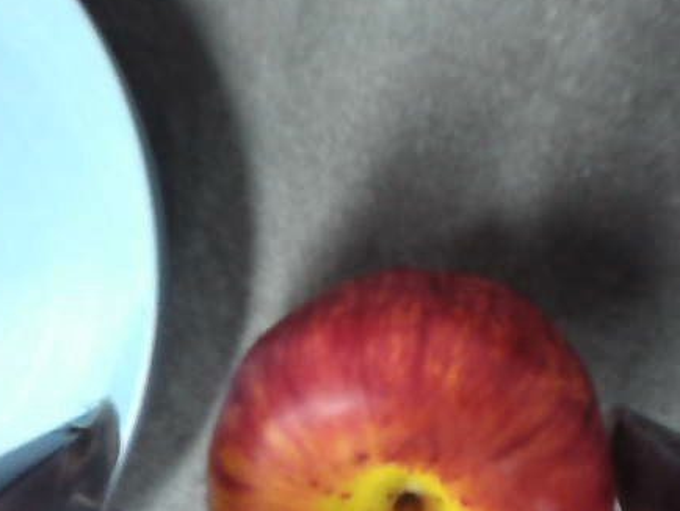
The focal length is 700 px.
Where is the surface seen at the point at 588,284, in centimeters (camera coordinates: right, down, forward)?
(5.6, 0.7, 15.6)

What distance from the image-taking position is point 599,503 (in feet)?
0.330

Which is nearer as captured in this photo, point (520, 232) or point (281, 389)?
point (281, 389)

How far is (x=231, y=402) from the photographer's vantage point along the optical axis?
11.5 centimetres

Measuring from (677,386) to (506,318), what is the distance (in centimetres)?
6.9

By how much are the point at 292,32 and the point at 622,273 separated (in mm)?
95

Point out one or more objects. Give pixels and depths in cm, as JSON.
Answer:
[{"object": "apple", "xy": [412, 466], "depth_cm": 10.2}, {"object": "table", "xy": [480, 119], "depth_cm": 16.2}]

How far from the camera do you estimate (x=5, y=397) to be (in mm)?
190

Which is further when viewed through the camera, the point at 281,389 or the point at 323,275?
the point at 323,275

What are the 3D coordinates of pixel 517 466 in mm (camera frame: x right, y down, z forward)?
(25, 30, 98)

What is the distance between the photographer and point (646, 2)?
0.153 m

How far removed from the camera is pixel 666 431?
11.8 cm

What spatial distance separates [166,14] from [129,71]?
0.056ft

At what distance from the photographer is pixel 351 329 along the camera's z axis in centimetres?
10.6

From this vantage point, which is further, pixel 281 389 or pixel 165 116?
pixel 165 116

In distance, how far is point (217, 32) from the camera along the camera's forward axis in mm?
177

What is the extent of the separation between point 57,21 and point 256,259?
0.071 metres

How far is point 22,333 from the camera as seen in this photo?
188 mm
